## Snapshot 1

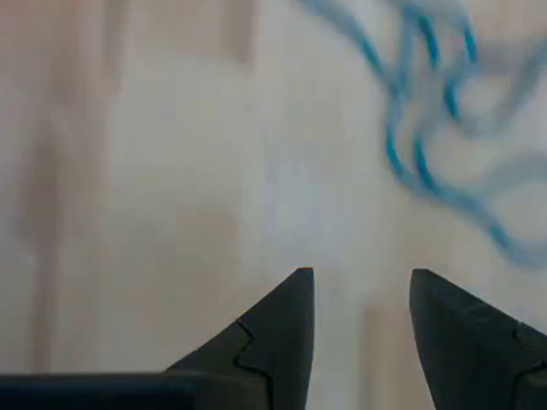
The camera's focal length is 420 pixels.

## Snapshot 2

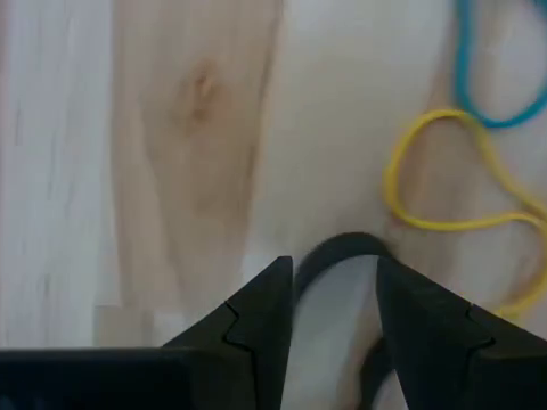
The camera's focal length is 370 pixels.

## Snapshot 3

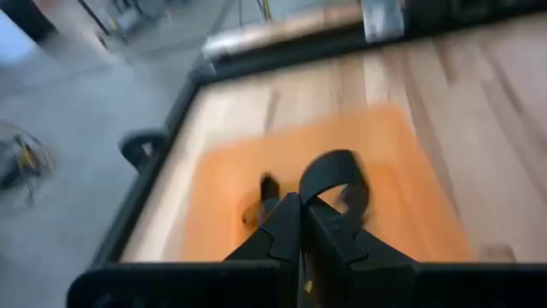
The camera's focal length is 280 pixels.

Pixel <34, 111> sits 310.4 centimeters from the camera.
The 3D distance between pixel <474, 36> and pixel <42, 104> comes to 412.2 centimeters.
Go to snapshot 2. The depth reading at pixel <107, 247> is 11.5 centimeters.
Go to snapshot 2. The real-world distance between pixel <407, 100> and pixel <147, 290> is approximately 10.0 centimeters.
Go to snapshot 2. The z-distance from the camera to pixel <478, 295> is 13.2 centimeters.
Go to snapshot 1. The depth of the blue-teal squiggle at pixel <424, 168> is 15.7 centimeters.
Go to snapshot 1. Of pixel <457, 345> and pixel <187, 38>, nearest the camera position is pixel <457, 345>.
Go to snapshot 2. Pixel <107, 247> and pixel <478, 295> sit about 13.0 centimeters from each other.
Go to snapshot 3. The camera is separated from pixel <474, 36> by 33.9 centimeters.
